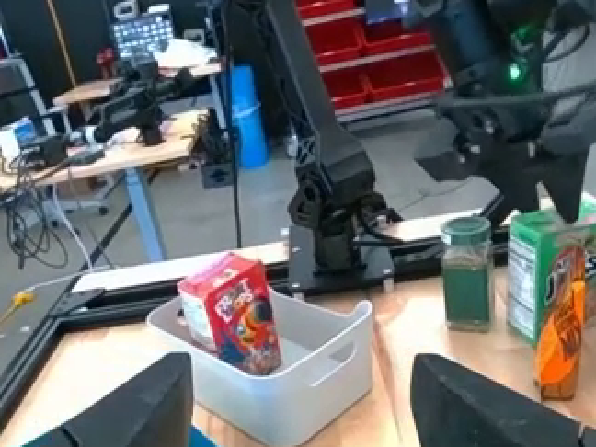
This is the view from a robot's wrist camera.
Left or right: which way does the small jar travel to reach the orange packet in this shot? -> Right
the move from the red cereal box at 223,291 to the small jar at 469,300 in camera left/right, up/down, forward/back? -> Right: 23.6 cm, down: 1.0 cm, forward: 5.1 cm
Given a maximum jaw aperture of 2 cm, is the small jar narrow enough to be grasped between the jaws? Write 1 for yes and 0 for no. -> 0
